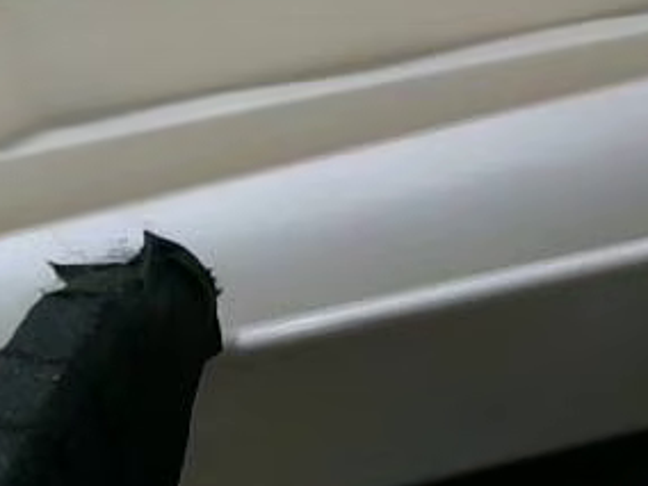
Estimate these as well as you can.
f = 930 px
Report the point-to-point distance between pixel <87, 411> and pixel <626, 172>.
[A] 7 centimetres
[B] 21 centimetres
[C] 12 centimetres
[A] 7 centimetres
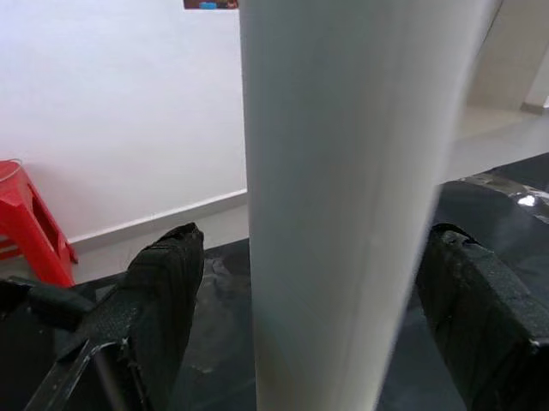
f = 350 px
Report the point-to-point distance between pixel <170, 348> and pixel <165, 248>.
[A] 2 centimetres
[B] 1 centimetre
[A] 2 centimetres
